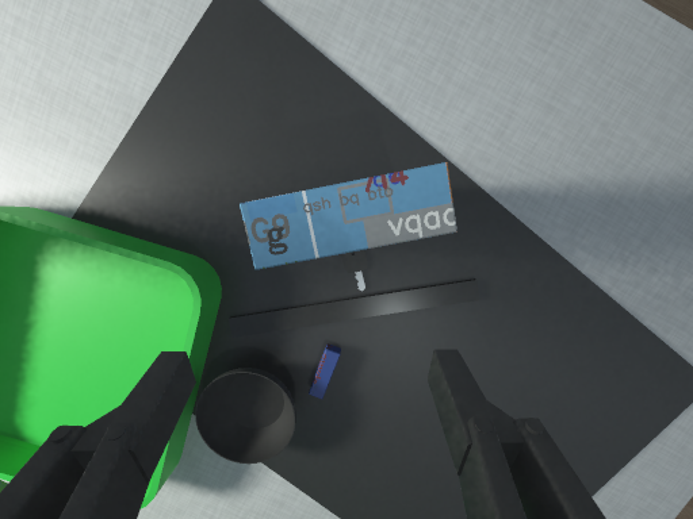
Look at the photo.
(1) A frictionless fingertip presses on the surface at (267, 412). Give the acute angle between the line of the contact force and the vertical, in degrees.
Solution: 0
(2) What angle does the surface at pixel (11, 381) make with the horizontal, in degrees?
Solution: 0
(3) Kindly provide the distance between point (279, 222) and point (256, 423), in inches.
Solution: 11.3
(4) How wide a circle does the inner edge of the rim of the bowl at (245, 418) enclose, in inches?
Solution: 3.9
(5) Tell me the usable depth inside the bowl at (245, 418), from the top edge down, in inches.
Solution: 1.2
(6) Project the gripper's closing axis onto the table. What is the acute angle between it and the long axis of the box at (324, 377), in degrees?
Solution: 70
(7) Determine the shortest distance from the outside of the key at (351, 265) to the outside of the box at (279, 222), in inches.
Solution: 0.6
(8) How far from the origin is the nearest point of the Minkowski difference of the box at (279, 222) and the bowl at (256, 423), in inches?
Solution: 5.3
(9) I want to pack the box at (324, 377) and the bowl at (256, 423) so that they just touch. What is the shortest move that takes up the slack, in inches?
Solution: 0.7
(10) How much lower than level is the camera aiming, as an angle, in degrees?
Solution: 81
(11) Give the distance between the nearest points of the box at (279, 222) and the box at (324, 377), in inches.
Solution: 4.4
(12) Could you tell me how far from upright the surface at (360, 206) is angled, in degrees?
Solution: 90
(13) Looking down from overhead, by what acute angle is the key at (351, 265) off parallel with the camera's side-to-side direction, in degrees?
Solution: 75
